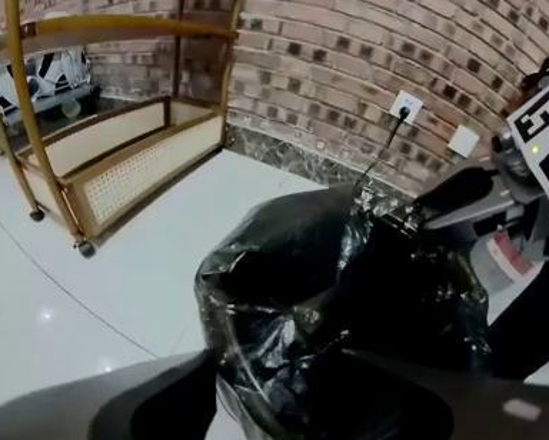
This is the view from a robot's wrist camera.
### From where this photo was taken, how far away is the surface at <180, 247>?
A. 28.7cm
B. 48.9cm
B

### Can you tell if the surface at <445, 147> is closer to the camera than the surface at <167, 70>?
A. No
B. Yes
B

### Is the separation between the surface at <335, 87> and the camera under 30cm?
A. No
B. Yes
A

